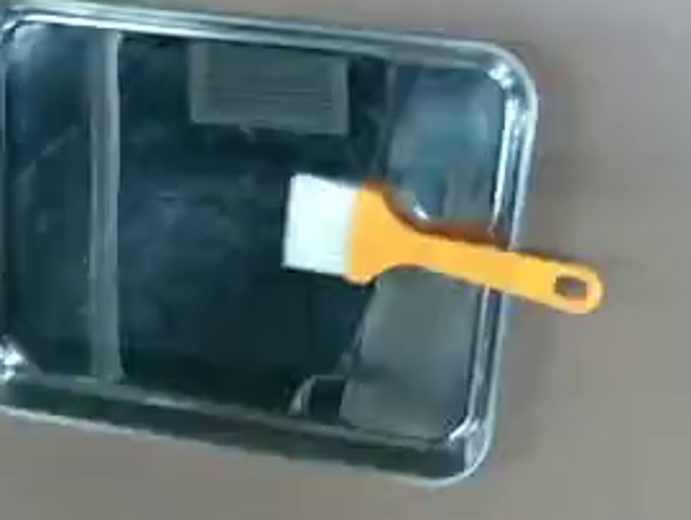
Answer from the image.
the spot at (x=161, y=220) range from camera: 47.5 cm
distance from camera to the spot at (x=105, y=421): 48.7 cm
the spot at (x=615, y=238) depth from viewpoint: 43.9 cm
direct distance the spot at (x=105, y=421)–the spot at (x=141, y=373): 2.9 cm
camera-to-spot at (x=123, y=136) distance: 46.6 cm
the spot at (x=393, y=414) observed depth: 48.1 cm
